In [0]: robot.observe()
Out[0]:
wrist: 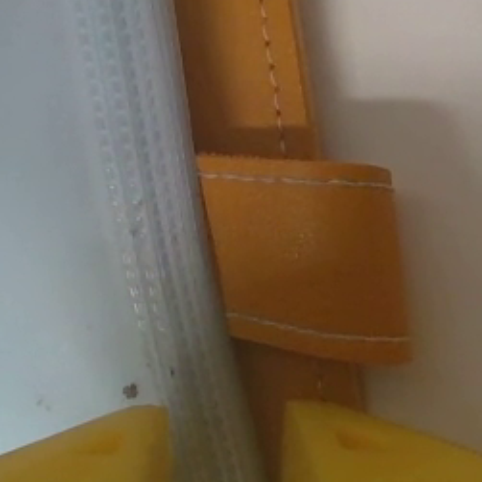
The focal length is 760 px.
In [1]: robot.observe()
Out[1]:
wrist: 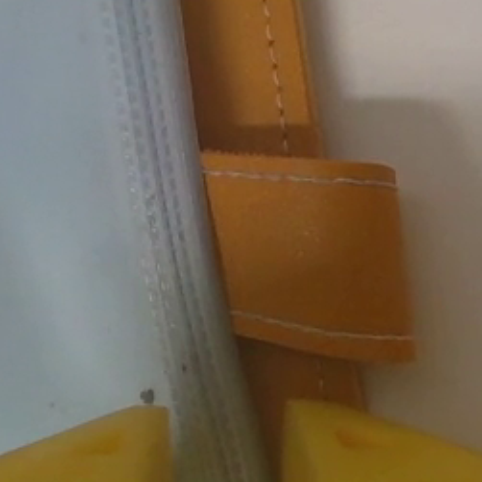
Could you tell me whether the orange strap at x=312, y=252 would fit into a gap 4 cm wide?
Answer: yep
